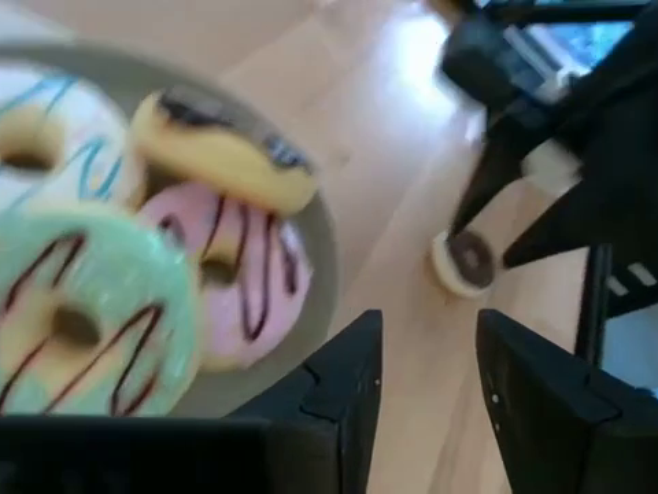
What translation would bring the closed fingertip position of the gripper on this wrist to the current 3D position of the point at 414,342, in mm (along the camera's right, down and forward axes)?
(30, 37, 156)

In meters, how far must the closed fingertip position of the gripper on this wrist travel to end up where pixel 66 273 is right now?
0.104

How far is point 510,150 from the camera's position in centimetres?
21.9

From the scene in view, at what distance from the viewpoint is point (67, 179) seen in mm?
177

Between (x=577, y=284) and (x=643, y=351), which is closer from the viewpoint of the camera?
(x=577, y=284)

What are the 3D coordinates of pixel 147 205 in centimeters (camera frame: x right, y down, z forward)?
(-7.4, -1.7, 19.2)

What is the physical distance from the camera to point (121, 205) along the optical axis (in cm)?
18.4

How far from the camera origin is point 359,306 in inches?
10.10

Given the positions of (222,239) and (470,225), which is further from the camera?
(470,225)

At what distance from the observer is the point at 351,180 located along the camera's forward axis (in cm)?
30.0

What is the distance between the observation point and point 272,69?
0.311 metres

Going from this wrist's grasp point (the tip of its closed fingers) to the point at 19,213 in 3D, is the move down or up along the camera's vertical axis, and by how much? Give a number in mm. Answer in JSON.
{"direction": "up", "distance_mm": 30}

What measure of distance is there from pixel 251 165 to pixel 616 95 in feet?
0.544

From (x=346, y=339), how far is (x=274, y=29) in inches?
12.06

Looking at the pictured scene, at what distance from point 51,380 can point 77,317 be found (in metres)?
0.019

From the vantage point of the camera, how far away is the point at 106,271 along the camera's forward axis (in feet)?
0.466

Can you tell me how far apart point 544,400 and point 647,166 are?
160 mm

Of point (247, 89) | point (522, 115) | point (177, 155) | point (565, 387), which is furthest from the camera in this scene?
point (247, 89)

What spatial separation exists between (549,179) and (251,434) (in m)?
0.433

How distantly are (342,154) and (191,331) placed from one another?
0.188 m

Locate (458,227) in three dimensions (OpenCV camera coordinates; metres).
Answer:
(0.080, -0.012, 0.267)

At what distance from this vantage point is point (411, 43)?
0.425 metres

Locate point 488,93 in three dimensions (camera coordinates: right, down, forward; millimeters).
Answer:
(75, -72, 201)

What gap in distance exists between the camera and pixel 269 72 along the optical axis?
30.8 centimetres

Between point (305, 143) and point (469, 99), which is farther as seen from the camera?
point (305, 143)

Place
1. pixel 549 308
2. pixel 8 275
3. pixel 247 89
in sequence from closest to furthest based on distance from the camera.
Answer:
pixel 8 275, pixel 247 89, pixel 549 308

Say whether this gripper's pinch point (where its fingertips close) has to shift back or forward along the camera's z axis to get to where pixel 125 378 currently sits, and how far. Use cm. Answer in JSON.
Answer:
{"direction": "forward", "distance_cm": 3.5}
